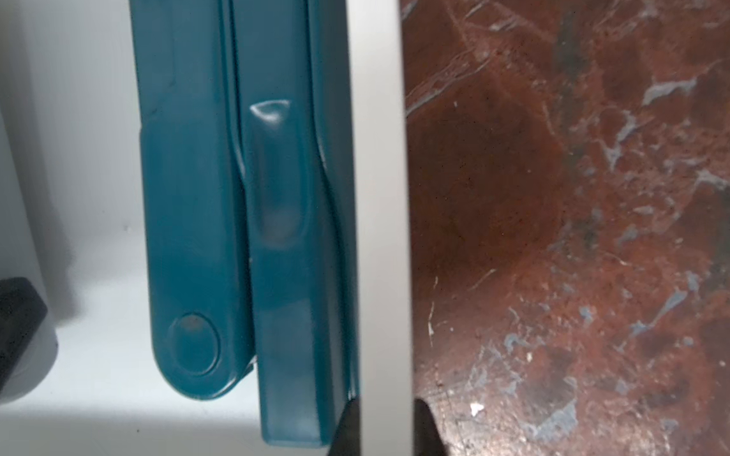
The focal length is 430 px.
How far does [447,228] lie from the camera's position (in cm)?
14.2

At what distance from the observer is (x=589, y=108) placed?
0.415 ft

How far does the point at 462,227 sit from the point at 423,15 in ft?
0.22

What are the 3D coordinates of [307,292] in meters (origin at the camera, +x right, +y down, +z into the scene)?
(-0.014, 0.015, 0.114)

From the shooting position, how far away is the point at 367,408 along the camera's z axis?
0.07m

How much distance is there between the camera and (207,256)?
12.2cm

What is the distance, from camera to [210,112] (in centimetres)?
11.6

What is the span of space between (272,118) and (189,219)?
3.7cm

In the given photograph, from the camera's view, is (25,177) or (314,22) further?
(25,177)

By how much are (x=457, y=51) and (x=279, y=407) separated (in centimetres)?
11.1

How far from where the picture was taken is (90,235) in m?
0.16

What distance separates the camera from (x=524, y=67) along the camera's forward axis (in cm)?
12.9

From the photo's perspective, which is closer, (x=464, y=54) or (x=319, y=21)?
(x=319, y=21)

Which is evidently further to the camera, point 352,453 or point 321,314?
point 321,314

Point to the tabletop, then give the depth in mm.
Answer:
[714, 183], 122 mm

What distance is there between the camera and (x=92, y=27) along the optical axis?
0.488ft

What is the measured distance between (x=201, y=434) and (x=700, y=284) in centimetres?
17.2

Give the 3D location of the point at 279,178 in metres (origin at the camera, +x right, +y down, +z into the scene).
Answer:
(-0.022, -0.013, 0.112)
